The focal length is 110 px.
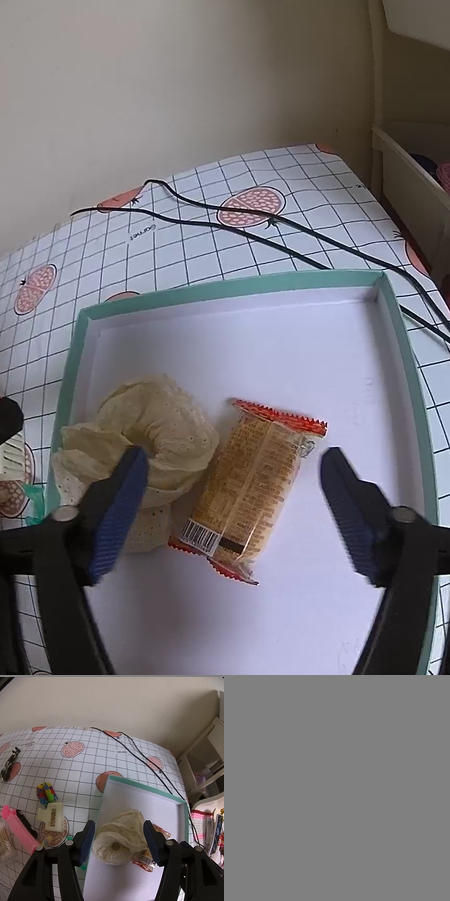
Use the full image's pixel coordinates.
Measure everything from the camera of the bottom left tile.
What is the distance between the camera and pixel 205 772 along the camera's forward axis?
478 mm

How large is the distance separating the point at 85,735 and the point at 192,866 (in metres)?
0.38

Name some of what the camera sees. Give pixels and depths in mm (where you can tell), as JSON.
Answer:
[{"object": "fruit-print grid tablecloth", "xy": [84, 759], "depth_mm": 264}, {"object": "cream plastic shelf rack", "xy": [222, 759]}, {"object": "checked table", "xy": [84, 773], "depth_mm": 246}, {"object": "cream lace scrunchie", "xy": [119, 842]}]

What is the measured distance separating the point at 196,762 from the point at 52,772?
64.8 centimetres

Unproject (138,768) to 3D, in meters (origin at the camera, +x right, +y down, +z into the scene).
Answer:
(0.074, -0.060, 0.294)

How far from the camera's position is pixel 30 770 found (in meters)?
0.21

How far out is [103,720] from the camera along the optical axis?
0.34 meters

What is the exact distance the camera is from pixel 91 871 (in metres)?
0.15

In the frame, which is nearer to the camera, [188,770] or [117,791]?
[117,791]

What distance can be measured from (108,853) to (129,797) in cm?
13.0

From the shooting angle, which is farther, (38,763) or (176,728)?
(176,728)

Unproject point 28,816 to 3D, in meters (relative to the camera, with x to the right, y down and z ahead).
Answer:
(-0.181, 0.054, 0.168)

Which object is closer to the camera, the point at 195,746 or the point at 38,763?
the point at 38,763

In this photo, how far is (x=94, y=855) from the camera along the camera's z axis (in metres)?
0.17

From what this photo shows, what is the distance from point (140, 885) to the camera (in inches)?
5.96

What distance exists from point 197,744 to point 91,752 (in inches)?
18.43

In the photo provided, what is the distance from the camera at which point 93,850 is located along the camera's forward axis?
0.16m

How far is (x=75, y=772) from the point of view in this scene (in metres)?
0.24
